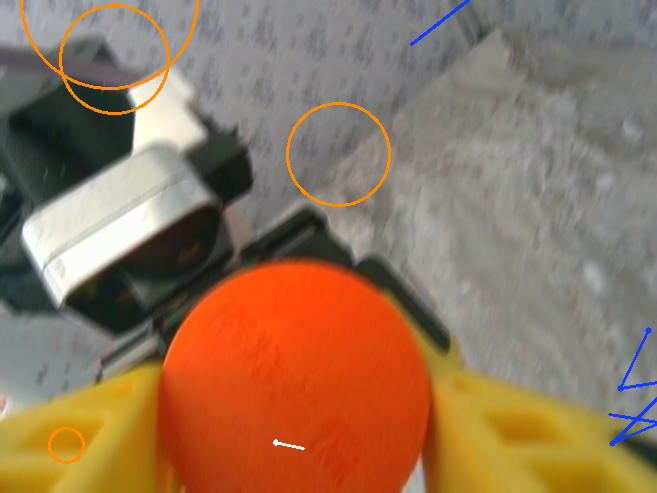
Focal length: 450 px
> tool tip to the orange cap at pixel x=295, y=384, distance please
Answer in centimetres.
1.7
